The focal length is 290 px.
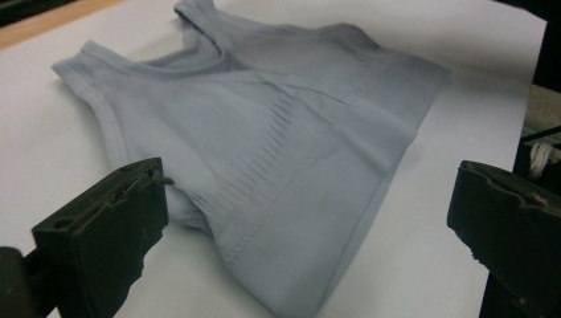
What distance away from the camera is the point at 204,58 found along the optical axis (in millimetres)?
310

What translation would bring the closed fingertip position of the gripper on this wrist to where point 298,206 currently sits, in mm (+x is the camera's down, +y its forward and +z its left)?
(25, 86, -3)

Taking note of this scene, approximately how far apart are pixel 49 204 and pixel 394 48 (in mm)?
377

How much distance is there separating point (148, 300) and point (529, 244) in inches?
7.22

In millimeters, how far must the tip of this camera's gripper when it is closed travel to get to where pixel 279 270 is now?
91

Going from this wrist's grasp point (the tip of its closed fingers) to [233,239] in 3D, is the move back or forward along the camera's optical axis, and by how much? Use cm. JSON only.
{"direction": "forward", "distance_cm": 5.9}

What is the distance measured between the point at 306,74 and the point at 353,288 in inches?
7.84

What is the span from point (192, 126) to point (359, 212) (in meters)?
0.137

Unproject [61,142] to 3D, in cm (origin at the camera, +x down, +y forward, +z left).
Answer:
(-1.4, 24.2, 18.6)

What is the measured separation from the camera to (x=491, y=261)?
0.241 ft

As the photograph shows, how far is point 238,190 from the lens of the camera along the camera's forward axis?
0.191m

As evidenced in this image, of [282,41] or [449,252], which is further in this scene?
[282,41]

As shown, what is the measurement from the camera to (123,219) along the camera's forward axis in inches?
2.71

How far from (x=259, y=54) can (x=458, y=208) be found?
0.266 metres

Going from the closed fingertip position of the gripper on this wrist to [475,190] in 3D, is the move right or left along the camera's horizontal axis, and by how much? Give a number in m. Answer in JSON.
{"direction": "right", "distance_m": 0.044}

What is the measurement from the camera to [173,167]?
188 millimetres

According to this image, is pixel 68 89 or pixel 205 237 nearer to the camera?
pixel 205 237

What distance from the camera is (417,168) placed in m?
0.237

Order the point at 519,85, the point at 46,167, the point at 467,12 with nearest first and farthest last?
the point at 46,167 → the point at 519,85 → the point at 467,12

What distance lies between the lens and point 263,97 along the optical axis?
22.9 centimetres

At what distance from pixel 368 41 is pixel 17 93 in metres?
0.373

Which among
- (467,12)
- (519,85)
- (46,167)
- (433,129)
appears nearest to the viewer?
(46,167)

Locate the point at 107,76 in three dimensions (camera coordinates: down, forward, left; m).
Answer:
(-0.075, 0.259, 0.157)

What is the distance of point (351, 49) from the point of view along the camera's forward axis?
32.9 cm

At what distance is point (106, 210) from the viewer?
2.50 inches

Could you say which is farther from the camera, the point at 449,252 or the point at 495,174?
the point at 449,252

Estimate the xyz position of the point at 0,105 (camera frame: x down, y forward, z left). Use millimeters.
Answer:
(-50, 267, 262)
